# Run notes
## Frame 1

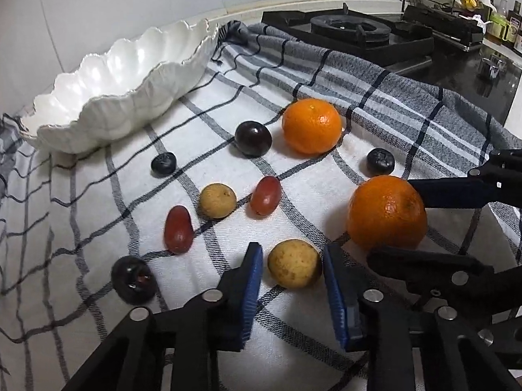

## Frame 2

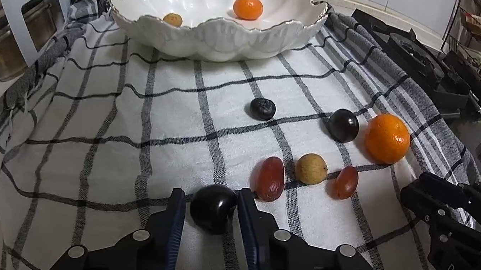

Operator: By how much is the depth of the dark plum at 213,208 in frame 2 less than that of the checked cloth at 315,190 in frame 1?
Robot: 55 mm
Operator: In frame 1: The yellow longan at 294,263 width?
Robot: about 26 mm
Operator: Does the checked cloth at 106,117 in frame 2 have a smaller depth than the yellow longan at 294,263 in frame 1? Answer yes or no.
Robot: no
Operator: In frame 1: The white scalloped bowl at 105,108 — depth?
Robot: about 150 mm
